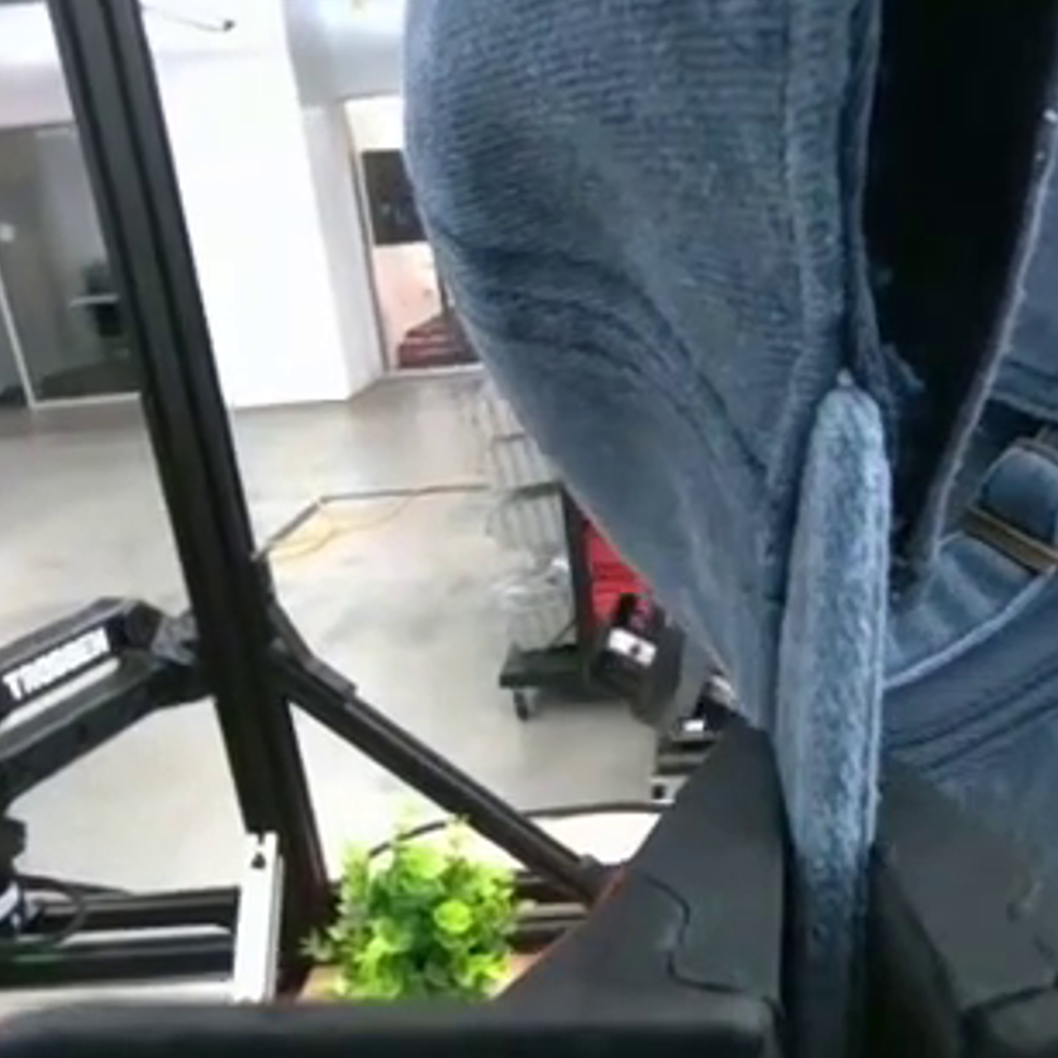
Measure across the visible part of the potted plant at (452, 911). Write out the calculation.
Actual size ≈ 9.6 cm
Opposite edges: (339, 911), (515, 911)
Size in pixels = 515 - 339 = 176 px
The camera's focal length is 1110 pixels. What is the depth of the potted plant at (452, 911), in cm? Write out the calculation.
Distance = focal length * actual size / size in pixels = 1110 * 9.6 / 176 = 60.5 cm
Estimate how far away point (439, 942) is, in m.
0.595
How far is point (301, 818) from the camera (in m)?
0.733
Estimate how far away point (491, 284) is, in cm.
11.4
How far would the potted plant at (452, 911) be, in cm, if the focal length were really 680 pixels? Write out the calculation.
Distance = focal length * actual size / size in pixels = 680 * 9.6 / 176 = 37.1 cm
